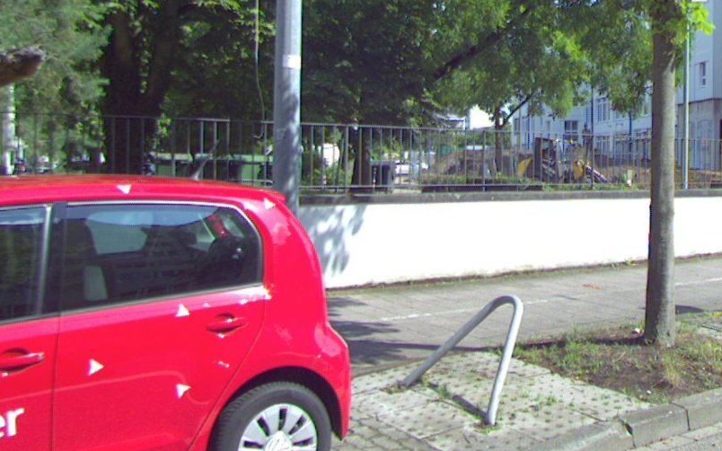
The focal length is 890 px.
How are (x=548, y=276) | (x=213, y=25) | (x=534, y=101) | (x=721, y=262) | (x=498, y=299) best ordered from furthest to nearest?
(x=534, y=101)
(x=213, y=25)
(x=721, y=262)
(x=548, y=276)
(x=498, y=299)

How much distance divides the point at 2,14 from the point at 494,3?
29.7ft

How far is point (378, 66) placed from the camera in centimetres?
1877

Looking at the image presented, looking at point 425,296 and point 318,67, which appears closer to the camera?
point 425,296

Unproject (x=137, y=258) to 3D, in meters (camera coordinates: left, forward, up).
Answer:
(1.23, 5.26, -0.17)

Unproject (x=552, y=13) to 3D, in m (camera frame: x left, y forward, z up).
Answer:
(-4.38, 19.69, 4.66)

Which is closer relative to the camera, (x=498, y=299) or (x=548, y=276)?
(x=498, y=299)

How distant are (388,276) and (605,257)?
3.46m

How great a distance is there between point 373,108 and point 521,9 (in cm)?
422

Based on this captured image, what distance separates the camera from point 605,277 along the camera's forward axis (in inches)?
426

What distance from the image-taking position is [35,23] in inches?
508

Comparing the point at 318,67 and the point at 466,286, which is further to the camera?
the point at 318,67

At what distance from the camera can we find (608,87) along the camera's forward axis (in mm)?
25508

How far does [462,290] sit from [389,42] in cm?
1007

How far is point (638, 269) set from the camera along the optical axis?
37.6 ft

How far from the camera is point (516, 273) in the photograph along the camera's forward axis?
10989 mm

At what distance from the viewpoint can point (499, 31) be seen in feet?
62.9

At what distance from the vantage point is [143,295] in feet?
16.9

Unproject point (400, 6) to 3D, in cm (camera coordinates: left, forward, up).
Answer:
(-87, 1854, 443)

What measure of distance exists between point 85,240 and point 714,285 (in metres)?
8.19

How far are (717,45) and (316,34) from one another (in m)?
49.5

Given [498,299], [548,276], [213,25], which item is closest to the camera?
[498,299]

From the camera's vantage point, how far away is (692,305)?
28.7 ft
